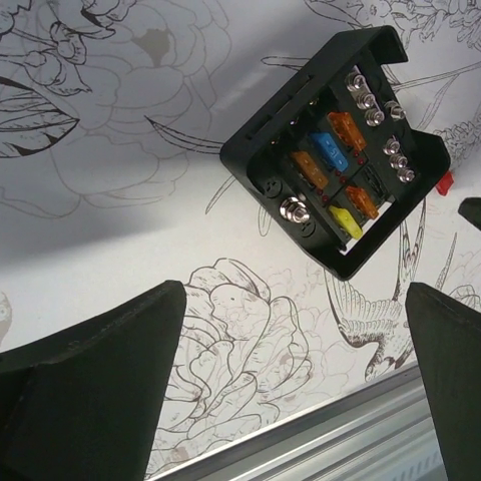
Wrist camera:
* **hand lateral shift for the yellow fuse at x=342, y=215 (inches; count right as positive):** 1.0
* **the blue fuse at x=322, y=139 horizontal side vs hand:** right
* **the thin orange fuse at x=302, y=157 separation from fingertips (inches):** 2.1
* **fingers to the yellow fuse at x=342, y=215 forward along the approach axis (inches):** 1.8
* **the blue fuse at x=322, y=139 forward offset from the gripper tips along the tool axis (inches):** 2.2
